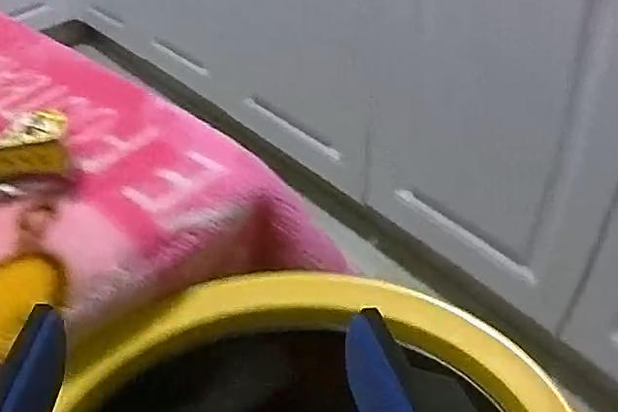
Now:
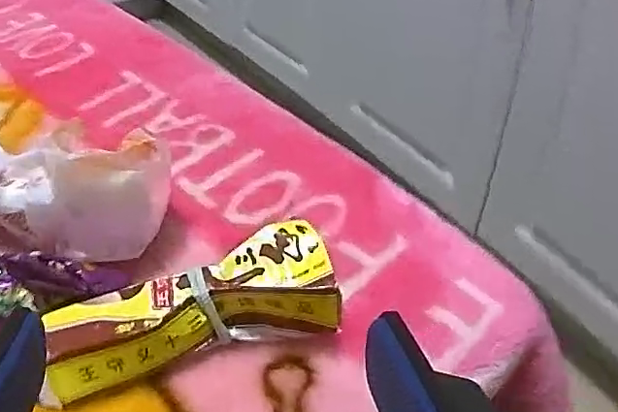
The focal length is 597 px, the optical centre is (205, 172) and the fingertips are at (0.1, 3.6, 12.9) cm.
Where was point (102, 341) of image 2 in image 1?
out of view
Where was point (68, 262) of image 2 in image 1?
out of view
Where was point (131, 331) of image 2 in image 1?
out of view
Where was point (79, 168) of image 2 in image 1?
out of view
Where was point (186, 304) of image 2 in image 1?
out of view
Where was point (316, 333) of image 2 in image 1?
[60, 184]
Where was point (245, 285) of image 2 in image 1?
[1, 147]
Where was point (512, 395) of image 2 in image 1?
[265, 254]
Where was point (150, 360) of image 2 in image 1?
out of view
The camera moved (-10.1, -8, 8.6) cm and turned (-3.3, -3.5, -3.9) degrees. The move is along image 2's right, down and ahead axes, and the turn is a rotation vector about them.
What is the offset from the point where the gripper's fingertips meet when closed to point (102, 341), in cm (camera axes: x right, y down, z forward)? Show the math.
In image 1: out of view, so can't triangulate
Depth ≈ 21.4 cm
Right of the camera ≈ -3.8 cm
Down from the camera ≈ 6.3 cm
Offset = (right, down, depth) − fingertips = (-3.8, 6.3, 21.4) − (0.1, 3.6, 12.9) = (-3.9, 2.7, 8.5) cm
Between the fingers? no
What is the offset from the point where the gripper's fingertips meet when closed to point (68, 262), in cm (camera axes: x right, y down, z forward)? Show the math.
In image 1: out of view, so can't triangulate
Depth ≈ 24.7 cm
Right of the camera ≈ -5.8 cm
Down from the camera ≈ 3.8 cm
Offset = (right, down, depth) − fingertips = (-5.8, 3.8, 24.7) − (0.1, 3.6, 12.9) = (-5.9, 0.2, 11.8) cm
Between the fingers? no
